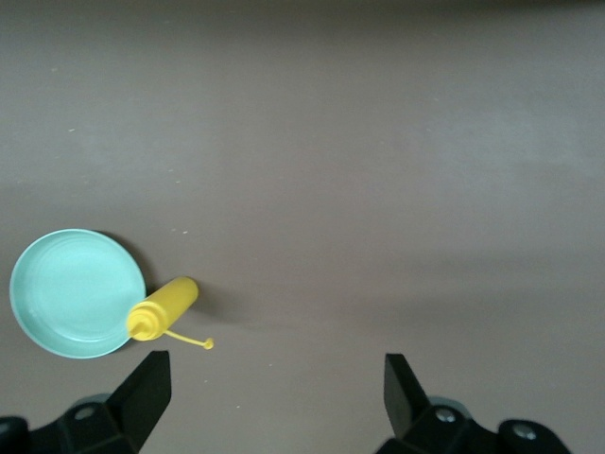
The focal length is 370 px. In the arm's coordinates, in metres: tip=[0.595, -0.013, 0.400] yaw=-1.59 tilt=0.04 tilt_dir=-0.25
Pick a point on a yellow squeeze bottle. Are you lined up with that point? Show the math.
Yellow squeeze bottle: at (149, 321)
Going straight down, the gripper lands at: (293, 247)
Gap right in the picture ~ -0.162 m
Gap up in the picture ~ -0.063 m
Picture right, in the arm's axes = (cos(yaw), sin(yaw)) = (cos(-1.59), sin(-1.59)) = (-0.019, -1.000)
Picture up, in the arm's axes = (-sin(yaw), cos(yaw)) = (1.000, -0.019)
Move = gap right * picture right + gap up * picture up = -0.162 * (-0.019, -1.000) + (-0.063) * (1.000, -0.019) = (-0.060, 0.163) m
Goal = tip + move = (0.595, -0.013) + (-0.060, 0.163) = (0.535, 0.150) m
Distance to move = sqrt((-0.060)**2 + 0.163**2) = 0.174 m
Lined up (within 0.02 m)? 0.174 >= 0.02, so no
